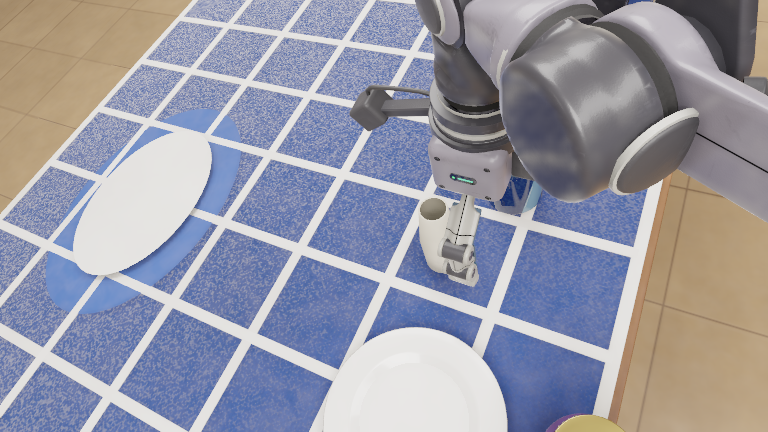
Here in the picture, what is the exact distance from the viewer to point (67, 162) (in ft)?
3.197

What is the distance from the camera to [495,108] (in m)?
0.293

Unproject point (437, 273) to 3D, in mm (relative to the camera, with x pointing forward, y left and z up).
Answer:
(690, -75, -81)

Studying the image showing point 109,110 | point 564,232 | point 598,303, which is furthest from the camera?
point 109,110

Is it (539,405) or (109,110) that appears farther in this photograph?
(109,110)

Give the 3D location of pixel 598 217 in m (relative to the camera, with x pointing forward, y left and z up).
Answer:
(0.686, -0.300, -0.002)

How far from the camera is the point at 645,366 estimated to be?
1.260 m

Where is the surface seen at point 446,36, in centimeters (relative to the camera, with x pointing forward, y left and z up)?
(24.9, -3.2, 9.1)

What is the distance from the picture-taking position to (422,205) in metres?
0.606

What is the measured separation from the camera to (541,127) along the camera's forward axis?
0.184 meters

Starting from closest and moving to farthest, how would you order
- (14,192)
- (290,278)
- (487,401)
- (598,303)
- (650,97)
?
1. (650,97)
2. (487,401)
3. (598,303)
4. (290,278)
5. (14,192)

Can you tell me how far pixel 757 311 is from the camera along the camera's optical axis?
1275 mm

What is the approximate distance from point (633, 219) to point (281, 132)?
0.595m

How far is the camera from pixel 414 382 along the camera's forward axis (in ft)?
2.008

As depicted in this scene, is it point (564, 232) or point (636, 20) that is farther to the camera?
point (564, 232)

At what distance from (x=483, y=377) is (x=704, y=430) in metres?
0.915

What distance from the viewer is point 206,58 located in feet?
3.485

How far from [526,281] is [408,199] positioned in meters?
0.218

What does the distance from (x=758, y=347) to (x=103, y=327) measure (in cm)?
146.0

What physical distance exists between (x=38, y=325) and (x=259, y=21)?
2.415 ft

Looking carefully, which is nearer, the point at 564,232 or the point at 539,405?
the point at 539,405

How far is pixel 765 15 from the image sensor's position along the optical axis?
178.3 cm

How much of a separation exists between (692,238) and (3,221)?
65.86 inches
